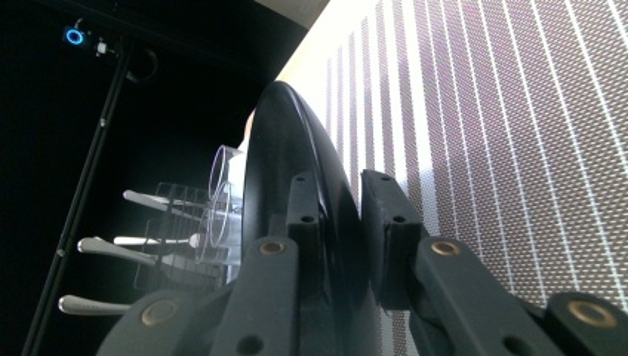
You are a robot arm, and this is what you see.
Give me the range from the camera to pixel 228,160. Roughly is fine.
394 mm
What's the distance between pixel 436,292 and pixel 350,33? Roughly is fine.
334 mm
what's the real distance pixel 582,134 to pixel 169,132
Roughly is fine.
1536 mm
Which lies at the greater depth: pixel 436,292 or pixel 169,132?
pixel 169,132
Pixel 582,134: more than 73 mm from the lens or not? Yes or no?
yes
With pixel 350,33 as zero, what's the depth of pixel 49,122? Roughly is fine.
883 mm
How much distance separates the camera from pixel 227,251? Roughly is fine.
412 mm
